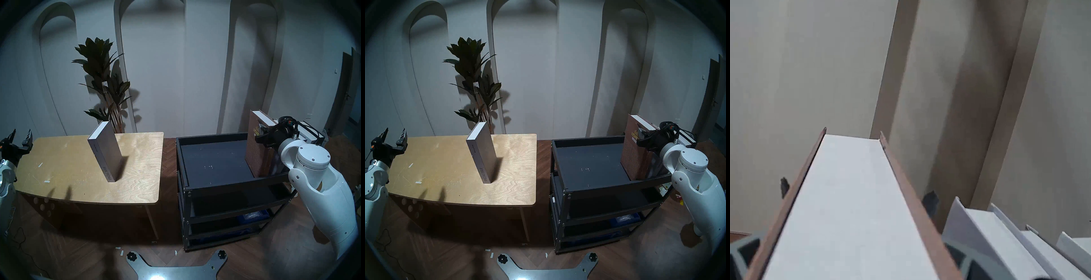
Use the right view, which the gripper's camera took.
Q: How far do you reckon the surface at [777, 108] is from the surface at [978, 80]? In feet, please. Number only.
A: 3.7
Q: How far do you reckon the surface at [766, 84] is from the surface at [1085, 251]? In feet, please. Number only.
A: 5.2
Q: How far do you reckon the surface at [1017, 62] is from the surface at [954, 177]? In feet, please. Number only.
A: 2.5
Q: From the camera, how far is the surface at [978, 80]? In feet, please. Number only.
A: 6.1
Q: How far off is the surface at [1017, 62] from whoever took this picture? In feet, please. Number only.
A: 6.0
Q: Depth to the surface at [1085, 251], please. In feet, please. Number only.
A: 0.8
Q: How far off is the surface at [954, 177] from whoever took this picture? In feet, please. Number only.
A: 6.5
